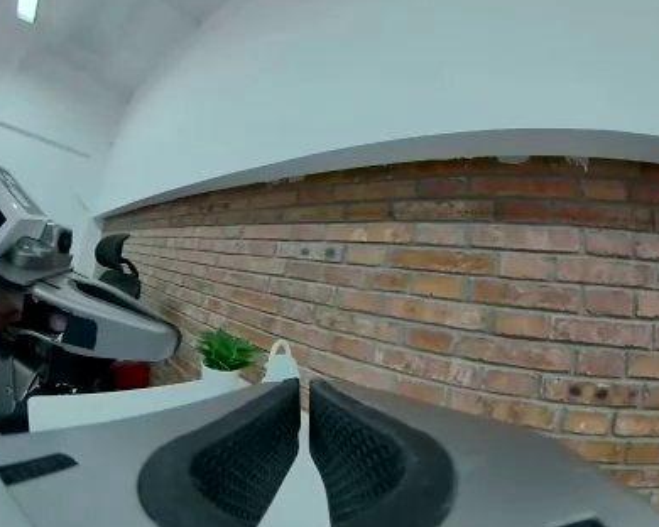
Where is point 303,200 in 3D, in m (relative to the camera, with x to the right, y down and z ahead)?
(-0.084, -0.209, 0.818)

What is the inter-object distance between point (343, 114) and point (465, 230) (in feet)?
1.359

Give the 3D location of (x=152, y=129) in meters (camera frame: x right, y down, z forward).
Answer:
(-1.242, -0.958, 1.423)

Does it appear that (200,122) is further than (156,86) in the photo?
No

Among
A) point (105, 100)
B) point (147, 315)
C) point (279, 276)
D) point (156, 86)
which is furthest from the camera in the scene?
point (105, 100)

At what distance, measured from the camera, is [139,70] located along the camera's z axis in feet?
6.639

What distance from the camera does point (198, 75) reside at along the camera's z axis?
1175 millimetres

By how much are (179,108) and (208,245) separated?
90.7cm

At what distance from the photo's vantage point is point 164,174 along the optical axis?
44.16 inches

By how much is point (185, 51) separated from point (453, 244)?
2.431 metres

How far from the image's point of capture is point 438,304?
562mm

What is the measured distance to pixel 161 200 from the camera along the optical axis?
1.245 metres

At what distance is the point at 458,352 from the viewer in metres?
0.521

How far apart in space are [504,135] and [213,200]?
44.70 inches

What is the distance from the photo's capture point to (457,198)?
577 mm

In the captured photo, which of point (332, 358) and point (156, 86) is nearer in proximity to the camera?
point (332, 358)

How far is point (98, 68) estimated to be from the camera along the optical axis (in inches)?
73.31

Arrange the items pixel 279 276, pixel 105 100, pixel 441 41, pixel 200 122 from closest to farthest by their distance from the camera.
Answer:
pixel 441 41
pixel 279 276
pixel 200 122
pixel 105 100

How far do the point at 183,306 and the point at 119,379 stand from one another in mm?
564

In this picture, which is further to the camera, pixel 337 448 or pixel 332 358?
pixel 332 358

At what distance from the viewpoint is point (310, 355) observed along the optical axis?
0.707 m

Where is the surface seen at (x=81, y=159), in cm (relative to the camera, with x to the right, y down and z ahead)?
(-295.5, -123.9, 210.5)

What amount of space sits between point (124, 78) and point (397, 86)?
3633 mm
